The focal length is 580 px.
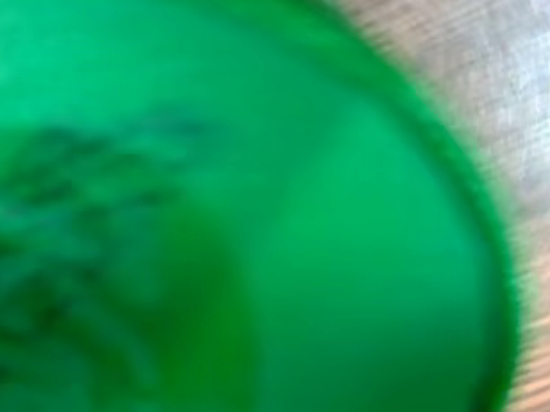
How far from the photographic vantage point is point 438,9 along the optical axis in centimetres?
11.5

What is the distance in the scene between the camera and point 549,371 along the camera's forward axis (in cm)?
17.9

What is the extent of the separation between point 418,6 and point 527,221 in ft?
0.201

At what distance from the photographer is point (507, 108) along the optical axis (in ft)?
0.425

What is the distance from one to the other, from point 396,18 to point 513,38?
2.4 cm

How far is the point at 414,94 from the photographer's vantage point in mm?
123

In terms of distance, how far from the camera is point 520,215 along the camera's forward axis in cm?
14.5

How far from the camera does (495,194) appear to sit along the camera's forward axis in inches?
5.54

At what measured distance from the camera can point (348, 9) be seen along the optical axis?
0.366 feet

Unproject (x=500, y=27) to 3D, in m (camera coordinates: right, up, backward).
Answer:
(0.042, 0.033, -0.120)

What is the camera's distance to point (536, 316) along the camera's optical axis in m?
0.165

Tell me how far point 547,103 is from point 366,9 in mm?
45

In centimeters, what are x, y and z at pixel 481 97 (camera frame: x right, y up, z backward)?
(4.1, 2.2, -12.7)

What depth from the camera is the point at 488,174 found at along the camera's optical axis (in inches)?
5.41

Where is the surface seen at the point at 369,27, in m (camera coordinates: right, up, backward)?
(0.017, 0.033, -0.114)
